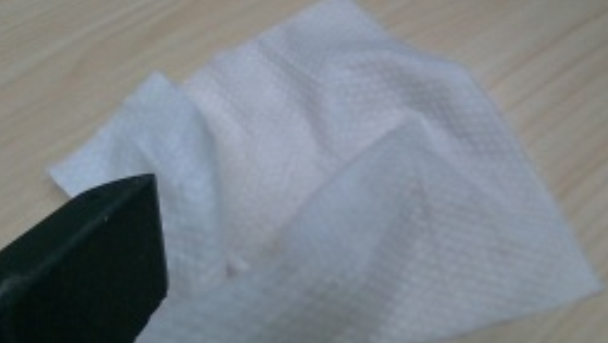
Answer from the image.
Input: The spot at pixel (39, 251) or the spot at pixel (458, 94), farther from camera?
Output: the spot at pixel (458, 94)
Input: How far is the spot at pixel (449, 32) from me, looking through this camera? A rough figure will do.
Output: 23cm
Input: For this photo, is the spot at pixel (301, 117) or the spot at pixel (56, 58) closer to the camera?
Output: the spot at pixel (301, 117)
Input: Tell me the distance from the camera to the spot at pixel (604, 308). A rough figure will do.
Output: 15cm
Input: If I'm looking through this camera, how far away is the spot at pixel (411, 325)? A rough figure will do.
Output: 16cm
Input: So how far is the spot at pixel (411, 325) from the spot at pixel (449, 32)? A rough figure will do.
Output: 13cm
